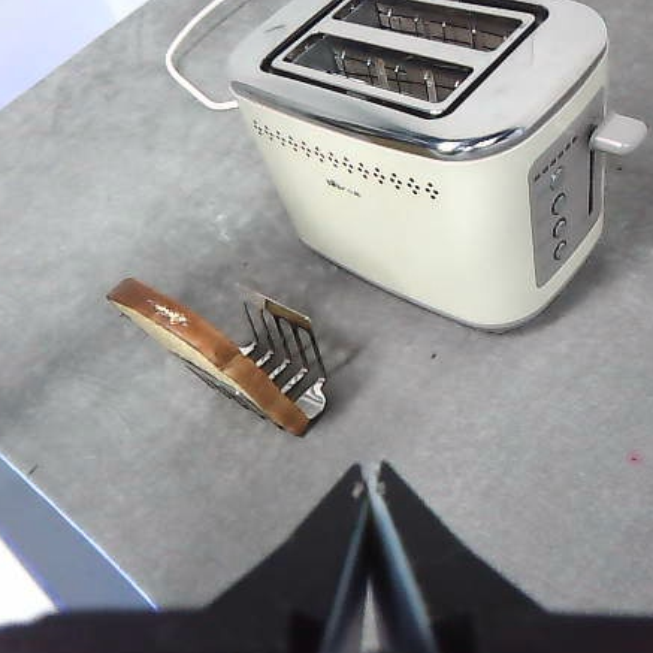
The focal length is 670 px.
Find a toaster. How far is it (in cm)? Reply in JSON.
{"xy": [434, 132], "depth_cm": 37.0}
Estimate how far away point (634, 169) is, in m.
0.564
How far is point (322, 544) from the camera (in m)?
0.095
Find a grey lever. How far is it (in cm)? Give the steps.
Position in the image: (619, 135)
Edges: (596, 129), (641, 141)
Apparent size = sqrt((641 - 596)^2 + (141 - 129)^2) = 47 px
Physical size: about 2.7 cm
Depth = focal length * physical size / apparent size = 670 * 2.7 / 47 = 38.5 cm
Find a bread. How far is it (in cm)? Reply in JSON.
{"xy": [177, 329], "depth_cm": 37.5}
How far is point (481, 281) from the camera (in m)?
0.443
